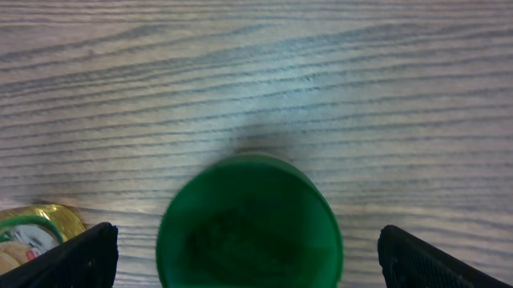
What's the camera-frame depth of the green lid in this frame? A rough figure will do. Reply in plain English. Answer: As far as I can tell, the green lid is 3 in from the camera.
